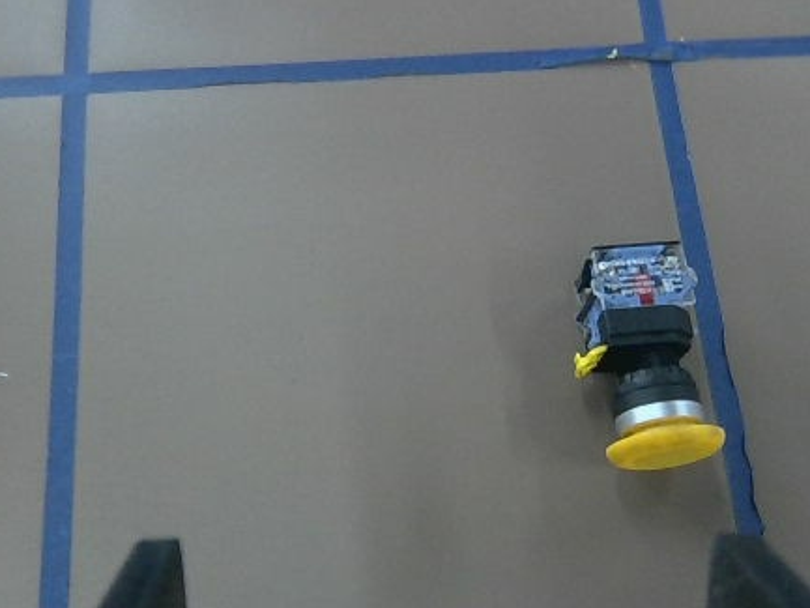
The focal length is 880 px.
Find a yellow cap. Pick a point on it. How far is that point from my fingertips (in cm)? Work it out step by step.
Where the fingertips would meet: at (444, 565), depth: about 15.9 cm
Yellow cap: at (676, 440), depth: about 28.5 cm
Forward = object depth - fingertip depth = 28.5 - 15.9 = 12.6 cm
Right of the fingertips: about 8.5 cm
Down from the fingertips: about -1.0 cm
Distance = sqrt(forward^2 + right^2 + down^2) = sqrt(12.6^2 + 8.5^2 + (-1.0)^2) = 15.2 cm
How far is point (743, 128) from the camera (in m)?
0.36
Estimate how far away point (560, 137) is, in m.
0.35
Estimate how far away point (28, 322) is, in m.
0.32
